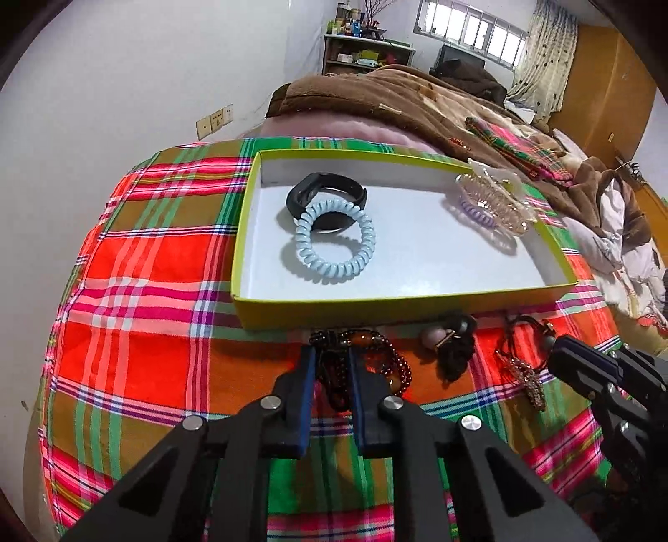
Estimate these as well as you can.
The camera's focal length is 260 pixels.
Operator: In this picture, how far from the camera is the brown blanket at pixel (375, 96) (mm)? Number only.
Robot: 381
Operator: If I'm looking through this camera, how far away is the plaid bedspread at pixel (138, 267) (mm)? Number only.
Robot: 150
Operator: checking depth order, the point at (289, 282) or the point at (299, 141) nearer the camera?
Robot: point at (289, 282)
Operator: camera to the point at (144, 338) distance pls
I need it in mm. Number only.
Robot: 123
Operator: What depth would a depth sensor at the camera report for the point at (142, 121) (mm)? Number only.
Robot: 536
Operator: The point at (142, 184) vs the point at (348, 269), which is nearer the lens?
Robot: point at (348, 269)
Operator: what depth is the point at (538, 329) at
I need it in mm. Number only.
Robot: 159
